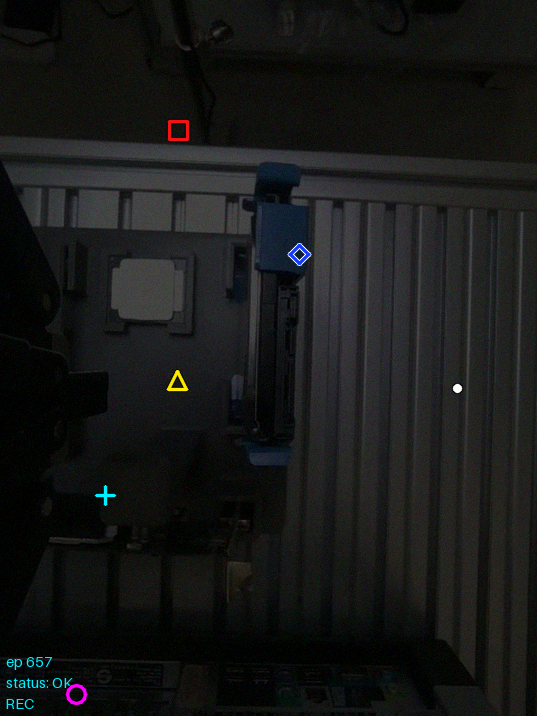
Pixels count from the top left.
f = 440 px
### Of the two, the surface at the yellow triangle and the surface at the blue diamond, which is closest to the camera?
the surface at the blue diamond

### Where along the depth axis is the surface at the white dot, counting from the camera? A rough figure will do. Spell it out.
thirty-three centimetres

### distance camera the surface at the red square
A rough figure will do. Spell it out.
one hundred sixteen centimetres

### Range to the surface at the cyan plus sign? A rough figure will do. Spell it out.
eighteen centimetres

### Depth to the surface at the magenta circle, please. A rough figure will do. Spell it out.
twenty-nine centimetres

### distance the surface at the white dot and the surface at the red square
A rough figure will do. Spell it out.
one hundred eleven centimetres

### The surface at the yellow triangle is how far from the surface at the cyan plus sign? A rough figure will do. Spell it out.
fourteen centimetres

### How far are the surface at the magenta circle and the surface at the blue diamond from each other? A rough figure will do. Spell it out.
thirty-three centimetres

